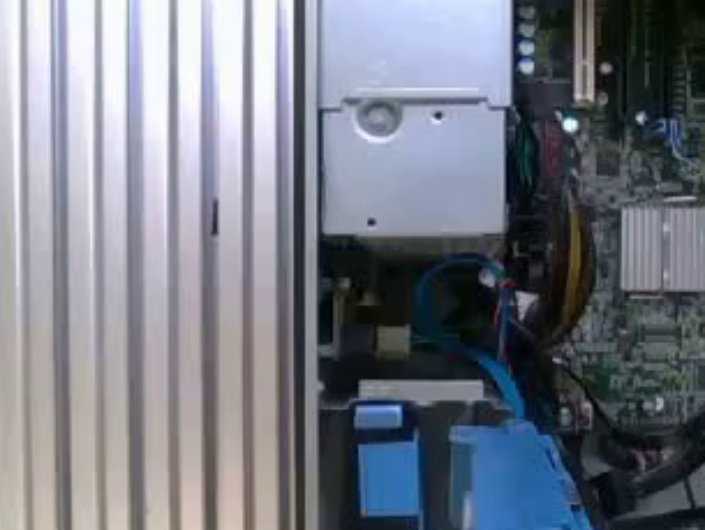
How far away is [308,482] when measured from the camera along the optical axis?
12.22 inches

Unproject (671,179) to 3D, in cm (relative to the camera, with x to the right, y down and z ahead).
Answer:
(15.8, -4.2, 44.6)

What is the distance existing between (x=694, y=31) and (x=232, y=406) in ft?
0.990

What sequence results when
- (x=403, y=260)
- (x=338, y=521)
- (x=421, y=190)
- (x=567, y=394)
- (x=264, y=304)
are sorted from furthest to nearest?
(x=264, y=304)
(x=567, y=394)
(x=403, y=260)
(x=338, y=521)
(x=421, y=190)

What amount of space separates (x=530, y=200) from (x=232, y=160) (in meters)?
0.160

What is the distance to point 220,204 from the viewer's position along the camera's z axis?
1.628 feet

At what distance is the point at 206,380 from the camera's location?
1.604 ft

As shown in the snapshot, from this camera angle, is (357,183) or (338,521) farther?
(338,521)

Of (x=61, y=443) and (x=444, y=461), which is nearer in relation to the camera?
(x=444, y=461)

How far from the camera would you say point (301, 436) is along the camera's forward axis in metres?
0.312

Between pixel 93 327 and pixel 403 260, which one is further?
pixel 93 327

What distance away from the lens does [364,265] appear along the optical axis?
356mm

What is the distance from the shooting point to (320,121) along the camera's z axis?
321 millimetres

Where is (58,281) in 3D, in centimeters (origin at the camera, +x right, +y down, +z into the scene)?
(-15.4, 1.0, 50.2)

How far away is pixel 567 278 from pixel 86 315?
10.25 inches

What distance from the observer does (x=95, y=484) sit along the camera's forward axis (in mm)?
490

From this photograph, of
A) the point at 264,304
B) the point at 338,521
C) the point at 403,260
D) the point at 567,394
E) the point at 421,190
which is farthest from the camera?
the point at 264,304

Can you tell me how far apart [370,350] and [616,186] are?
0.180m

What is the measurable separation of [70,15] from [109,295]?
14.8cm

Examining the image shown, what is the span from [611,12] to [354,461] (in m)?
0.258

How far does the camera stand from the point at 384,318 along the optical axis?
14.93 inches

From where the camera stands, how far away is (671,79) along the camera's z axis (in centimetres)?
45.0

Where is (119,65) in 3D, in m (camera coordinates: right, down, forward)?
(-0.121, -0.102, 0.506)
